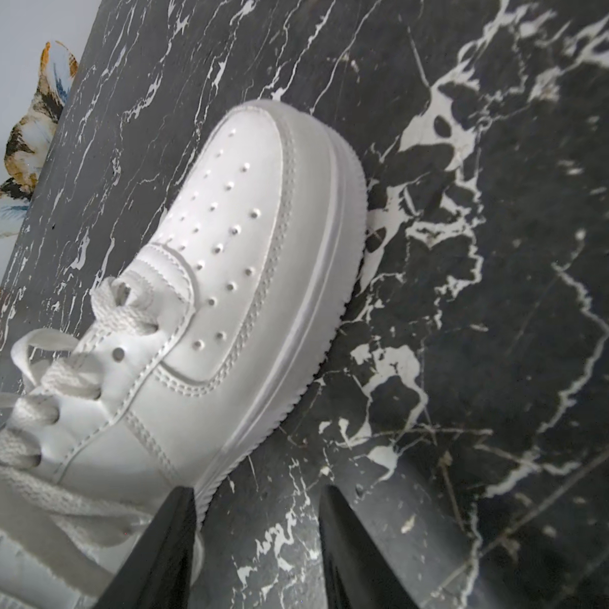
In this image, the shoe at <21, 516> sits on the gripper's left.
